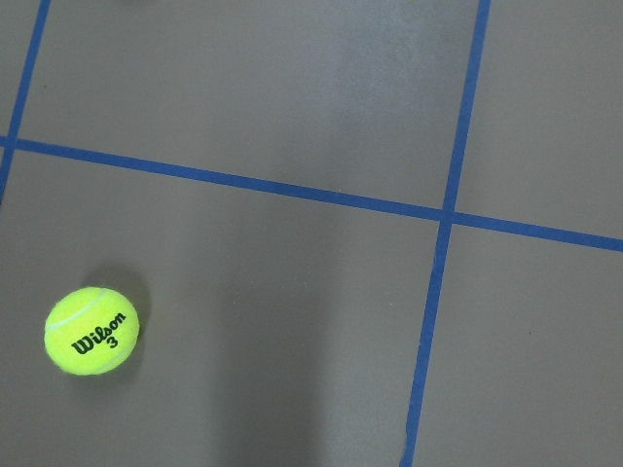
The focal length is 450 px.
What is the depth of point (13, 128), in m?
0.417
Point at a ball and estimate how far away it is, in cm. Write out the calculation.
Pixel: (91, 326)
Edges: (91, 287), (91, 374)
Apparent span = 374 − 287 = 87 px
Actual span ≈ 6.6 cm
Depth = focal length × actual span / apparent span = 450 × 6.6 / 87 = 34.1 cm
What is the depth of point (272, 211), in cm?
39.4
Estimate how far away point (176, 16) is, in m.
0.413
